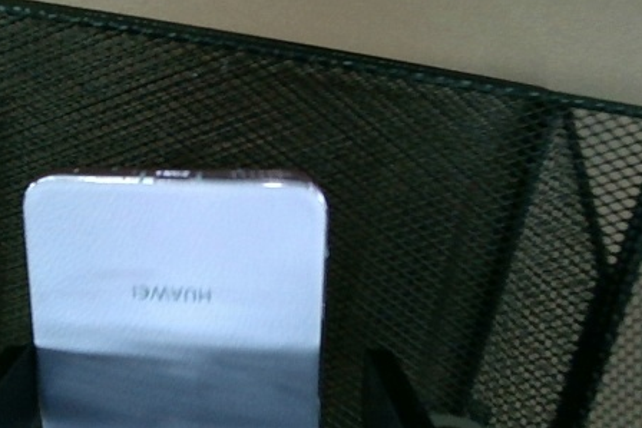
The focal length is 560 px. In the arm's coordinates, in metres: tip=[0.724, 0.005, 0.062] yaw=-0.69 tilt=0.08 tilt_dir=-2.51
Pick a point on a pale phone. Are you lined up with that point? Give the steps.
Pale phone: at (176, 331)
Spot straight below the gripper: (205, 362)
Gap right in the image ≈ -0.005 m
Gap up in the image ≈ 0.025 m
Image right, in the arm's axes = (cos(yaw), sin(yaw)) = (cos(-0.69), sin(-0.69)) = (0.771, -0.637)
Image up, in the arm's axes = (-sin(yaw), cos(yaw)) = (0.637, 0.771)
Move = gap right × image right + gap up × image up = -0.005 × (0.771, -0.637) + 0.025 × (0.637, 0.771) = (0.012, 0.022) m
Target = tip + move = (0.724, 0.005) + (0.012, 0.022) = (0.736, 0.027) m
Distance to move = √(0.012² + 0.022²) = 0.025 m
Lined up (within 0.02 m)? 0.025 ≥ 0.02, so no
